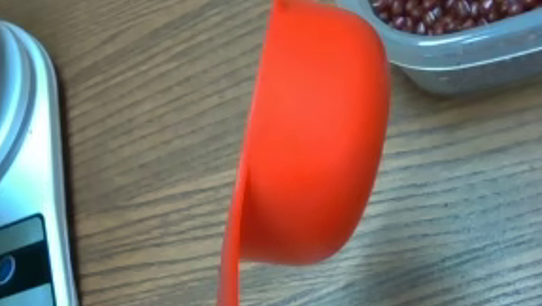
Of point 423,221 and point 499,23, the camera is farther from point 423,221.
Of the pair point 204,80 and point 389,155, the one farther out is point 204,80.
From the lens, point 384,216 is about 291 millimeters away.
Looking through the camera, point 191,271 is about 309 millimeters away.
Point 533,227 is at a depth of 269 millimeters.
